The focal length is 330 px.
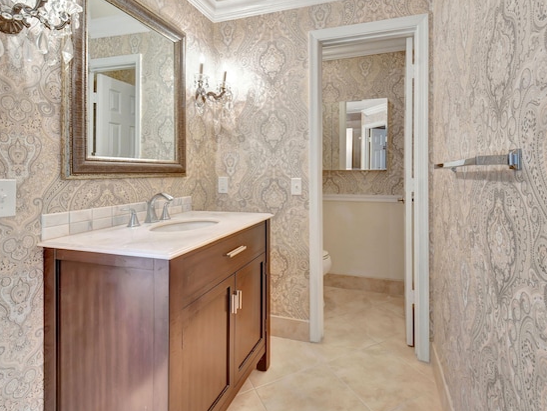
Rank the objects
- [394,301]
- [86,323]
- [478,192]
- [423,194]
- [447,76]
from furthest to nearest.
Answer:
[394,301], [423,194], [447,76], [86,323], [478,192]

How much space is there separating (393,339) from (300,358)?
702 millimetres

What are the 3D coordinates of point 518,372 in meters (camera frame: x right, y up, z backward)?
(0.55, -0.37, -0.71)

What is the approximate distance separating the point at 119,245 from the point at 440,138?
1611mm

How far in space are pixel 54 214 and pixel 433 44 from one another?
2.15 m

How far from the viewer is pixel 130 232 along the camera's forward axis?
4.68 ft

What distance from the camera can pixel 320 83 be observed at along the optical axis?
223 centimetres

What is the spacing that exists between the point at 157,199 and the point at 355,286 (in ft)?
7.25

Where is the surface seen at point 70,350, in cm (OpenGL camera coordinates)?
(-74, -53, -125)

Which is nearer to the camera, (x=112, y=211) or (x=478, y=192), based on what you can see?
(x=478, y=192)

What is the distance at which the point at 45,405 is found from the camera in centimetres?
130

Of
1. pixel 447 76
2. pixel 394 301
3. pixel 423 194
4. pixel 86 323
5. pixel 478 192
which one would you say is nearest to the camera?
pixel 478 192

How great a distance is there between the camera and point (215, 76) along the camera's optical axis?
2.45m

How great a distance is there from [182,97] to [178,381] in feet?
5.27

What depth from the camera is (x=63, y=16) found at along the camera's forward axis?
1212 millimetres

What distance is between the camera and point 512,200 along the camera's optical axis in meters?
0.73

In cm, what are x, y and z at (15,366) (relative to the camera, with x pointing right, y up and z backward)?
(-91, -57, -121)

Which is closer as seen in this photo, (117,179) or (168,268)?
(168,268)

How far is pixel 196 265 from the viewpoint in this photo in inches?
47.5

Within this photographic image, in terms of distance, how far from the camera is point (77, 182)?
1439 millimetres

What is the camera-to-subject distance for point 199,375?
1268 millimetres

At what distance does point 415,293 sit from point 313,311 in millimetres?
682

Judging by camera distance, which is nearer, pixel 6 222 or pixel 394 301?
pixel 6 222
